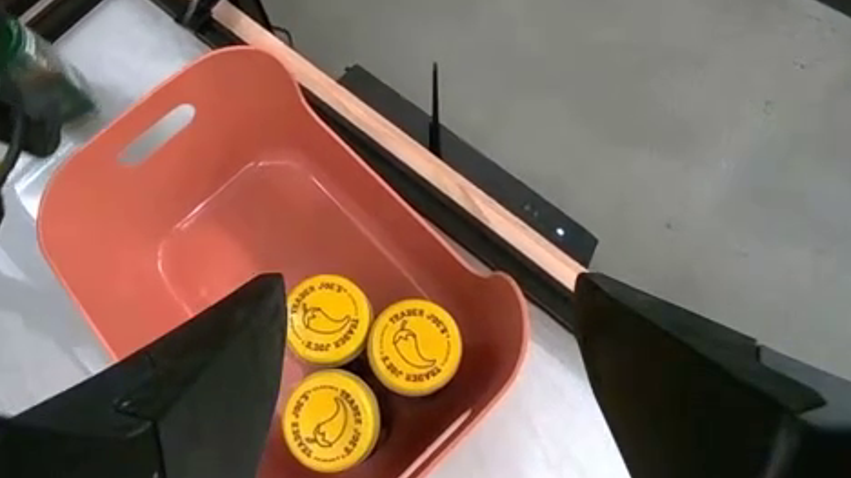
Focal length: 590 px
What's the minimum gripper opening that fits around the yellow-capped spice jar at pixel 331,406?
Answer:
About 5.0cm.
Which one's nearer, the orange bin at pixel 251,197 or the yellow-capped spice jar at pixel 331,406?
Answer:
The yellow-capped spice jar.
